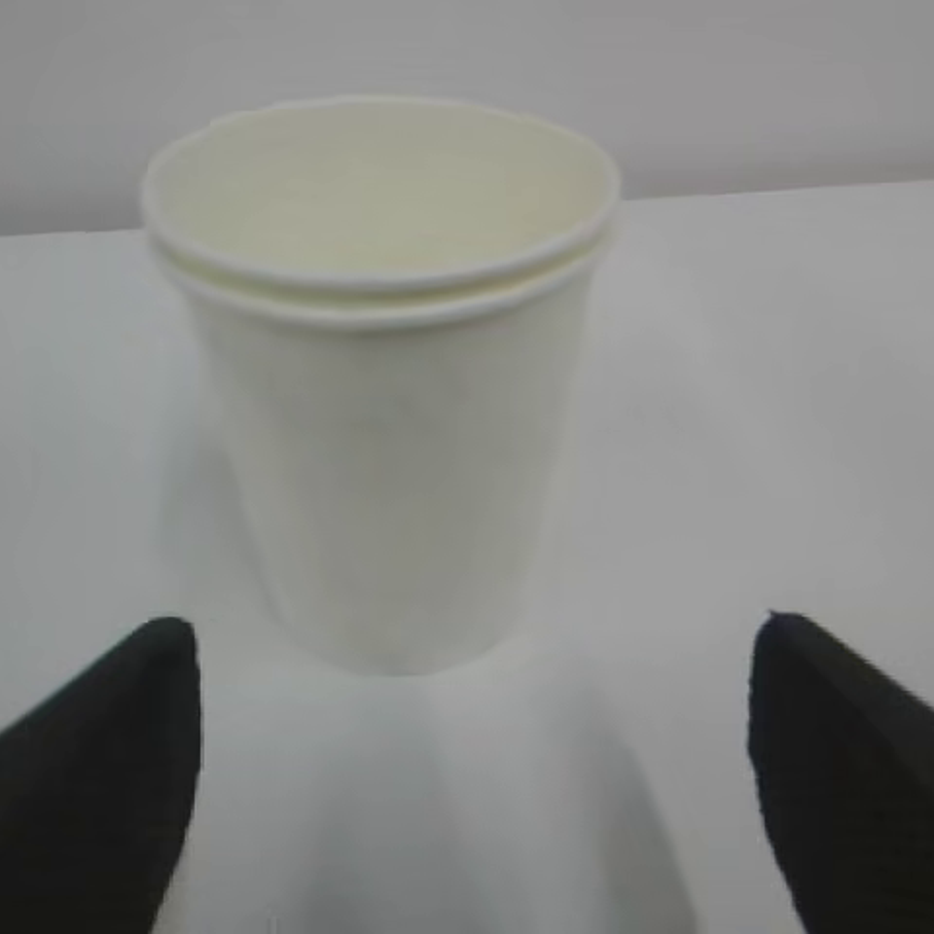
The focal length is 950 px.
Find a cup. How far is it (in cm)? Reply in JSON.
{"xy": [357, 283], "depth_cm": 11.9}
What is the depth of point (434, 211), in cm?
16.6
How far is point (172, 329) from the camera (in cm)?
26.7
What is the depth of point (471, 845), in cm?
14.5
